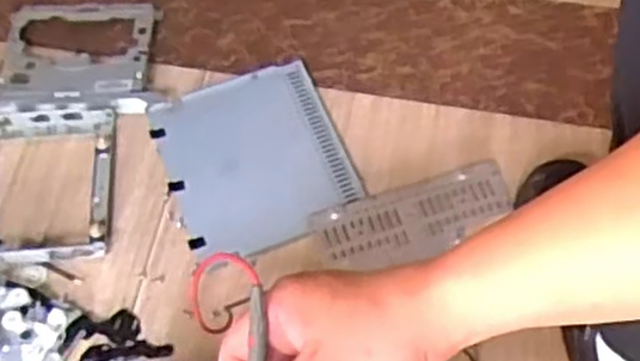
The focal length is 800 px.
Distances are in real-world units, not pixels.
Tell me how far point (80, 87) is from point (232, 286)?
23.6 cm

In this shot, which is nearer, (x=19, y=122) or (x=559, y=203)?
(x=559, y=203)

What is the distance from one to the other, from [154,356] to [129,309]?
4.9 centimetres

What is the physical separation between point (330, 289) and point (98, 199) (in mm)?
375

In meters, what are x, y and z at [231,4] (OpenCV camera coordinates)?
(-0.091, -0.180, 0.820)

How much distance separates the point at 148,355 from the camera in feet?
2.128

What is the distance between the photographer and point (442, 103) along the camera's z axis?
77.0 centimetres

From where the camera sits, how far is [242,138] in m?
0.740

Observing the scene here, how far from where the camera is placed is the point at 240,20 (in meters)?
0.799

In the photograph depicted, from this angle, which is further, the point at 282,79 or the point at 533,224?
the point at 282,79

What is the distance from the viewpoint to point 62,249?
677 millimetres

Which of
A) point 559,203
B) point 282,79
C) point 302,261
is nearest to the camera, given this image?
point 559,203

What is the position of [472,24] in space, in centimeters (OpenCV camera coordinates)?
(15.6, -16.0, 82.2)

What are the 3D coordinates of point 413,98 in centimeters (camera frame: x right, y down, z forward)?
(9.0, -7.9, 77.3)

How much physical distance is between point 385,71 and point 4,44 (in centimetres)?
37.0

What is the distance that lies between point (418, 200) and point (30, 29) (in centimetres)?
41.8

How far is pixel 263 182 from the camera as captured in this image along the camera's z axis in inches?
28.53

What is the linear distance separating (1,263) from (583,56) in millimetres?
579

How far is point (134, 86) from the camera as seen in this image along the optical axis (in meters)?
0.745

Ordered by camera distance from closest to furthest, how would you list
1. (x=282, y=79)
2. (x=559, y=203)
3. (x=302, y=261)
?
(x=559, y=203) → (x=302, y=261) → (x=282, y=79)

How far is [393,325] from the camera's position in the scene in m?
0.376

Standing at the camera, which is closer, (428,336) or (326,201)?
(428,336)

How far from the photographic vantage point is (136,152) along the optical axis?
74.4 cm
